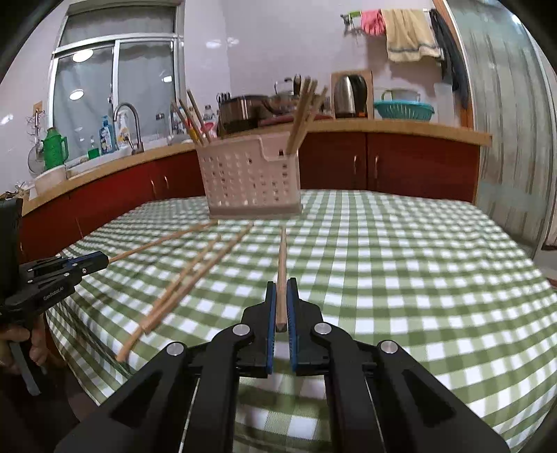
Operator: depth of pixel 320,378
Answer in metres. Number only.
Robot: 0.11
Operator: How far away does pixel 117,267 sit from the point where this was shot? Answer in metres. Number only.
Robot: 0.27
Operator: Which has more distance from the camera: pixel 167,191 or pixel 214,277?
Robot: pixel 167,191
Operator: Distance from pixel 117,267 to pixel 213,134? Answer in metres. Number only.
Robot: 1.18
